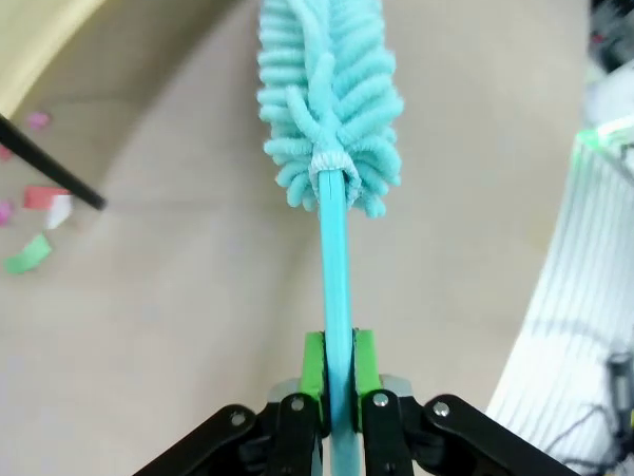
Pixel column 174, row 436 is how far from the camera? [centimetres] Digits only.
27.2

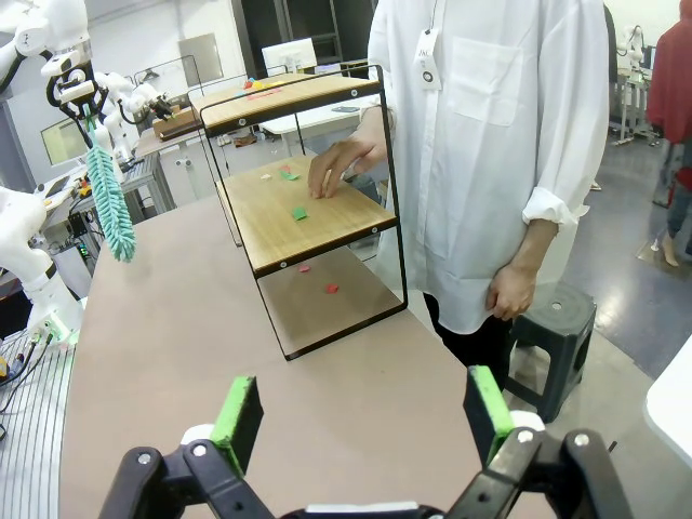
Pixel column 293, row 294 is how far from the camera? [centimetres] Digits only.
68.5

